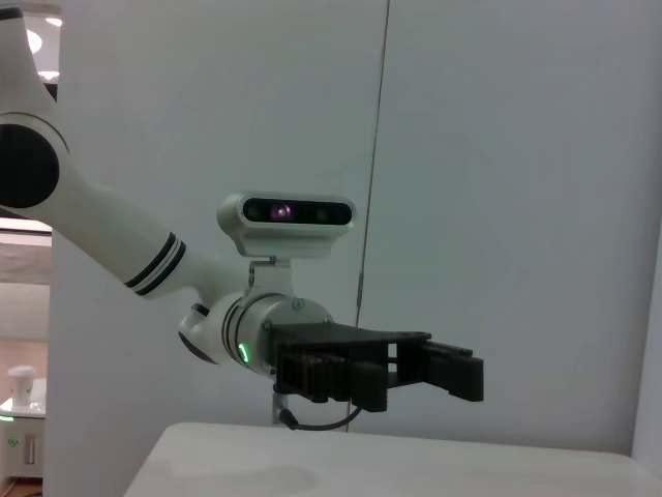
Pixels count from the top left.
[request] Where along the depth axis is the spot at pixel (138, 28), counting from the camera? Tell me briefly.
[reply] The distance between the lens and the spot at pixel (138, 28) is 732 mm.
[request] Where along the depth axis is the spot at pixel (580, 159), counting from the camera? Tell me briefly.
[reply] The distance between the lens and the spot at pixel (580, 159) is 782 mm.
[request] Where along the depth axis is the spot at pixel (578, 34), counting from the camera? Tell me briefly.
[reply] The distance between the lens and the spot at pixel (578, 34) is 763 mm.
